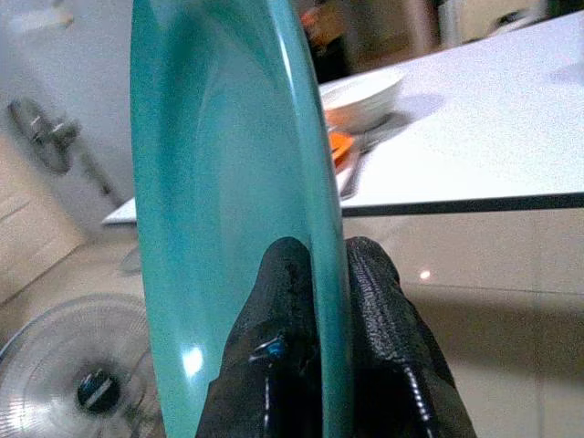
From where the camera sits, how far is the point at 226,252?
0.170 meters

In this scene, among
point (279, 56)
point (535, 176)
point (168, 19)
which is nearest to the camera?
point (279, 56)

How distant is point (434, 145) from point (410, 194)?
0.421 ft

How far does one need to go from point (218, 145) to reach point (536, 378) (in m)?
1.042

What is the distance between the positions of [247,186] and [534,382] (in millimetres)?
1032

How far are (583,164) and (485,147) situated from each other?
111 mm

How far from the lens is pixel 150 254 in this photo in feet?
0.654

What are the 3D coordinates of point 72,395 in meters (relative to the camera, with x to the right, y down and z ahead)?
(-0.453, 0.373, 0.760)

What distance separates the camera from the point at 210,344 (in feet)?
0.598

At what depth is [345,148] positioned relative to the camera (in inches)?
22.96

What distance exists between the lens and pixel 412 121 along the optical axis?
0.614 m

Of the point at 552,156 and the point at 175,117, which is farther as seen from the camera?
the point at 552,156

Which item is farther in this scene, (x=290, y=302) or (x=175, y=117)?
(x=175, y=117)

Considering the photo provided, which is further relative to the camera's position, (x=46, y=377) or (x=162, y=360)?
(x=46, y=377)

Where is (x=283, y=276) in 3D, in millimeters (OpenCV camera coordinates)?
(-2, 12, 73)

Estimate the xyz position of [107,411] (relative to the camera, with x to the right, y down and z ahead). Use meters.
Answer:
(-0.394, 0.418, 0.783)

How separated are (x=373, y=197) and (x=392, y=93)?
28.0 centimetres

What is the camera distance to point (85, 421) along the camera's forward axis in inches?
29.80

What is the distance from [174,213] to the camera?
192mm

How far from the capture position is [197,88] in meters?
0.155

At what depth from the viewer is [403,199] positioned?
42.6 cm

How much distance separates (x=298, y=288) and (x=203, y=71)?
11.0 centimetres

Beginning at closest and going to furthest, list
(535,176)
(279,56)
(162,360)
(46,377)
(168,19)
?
1. (279,56)
2. (168,19)
3. (162,360)
4. (535,176)
5. (46,377)
